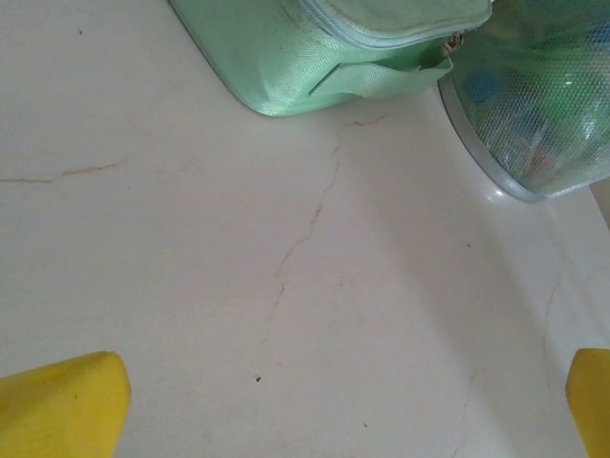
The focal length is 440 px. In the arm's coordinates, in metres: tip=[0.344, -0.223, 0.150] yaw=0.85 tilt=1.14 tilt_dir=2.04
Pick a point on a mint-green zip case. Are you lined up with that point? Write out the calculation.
Mint-green zip case: at (307, 25)
Going straight down, the gripper lands at: (148, 427)
Error right in the picture ≈ 0.017 m
Error up in the picture ≈ 0.187 m
Picture right, in the arm's axes = (cos(yaw), sin(yaw)) = (cos(0.85), sin(0.85)) = (0.660, 0.751)
Picture up, in the arm's axes = (-sin(yaw), cos(yaw)) = (-0.751, 0.660)
Move = error right × picture right + error up × picture up = 0.017 × (0.660, 0.751) + 0.187 × (-0.751, 0.660) = (-0.129, 0.136) m
Target = tip + move = (0.344, -0.223) + (-0.129, 0.136) = (0.215, -0.087) m
Distance to move = √((-0.129)² + 0.136²) = 0.187 m
Lined up (within 0.02 m)? 0.187 ≥ 0.02, so no
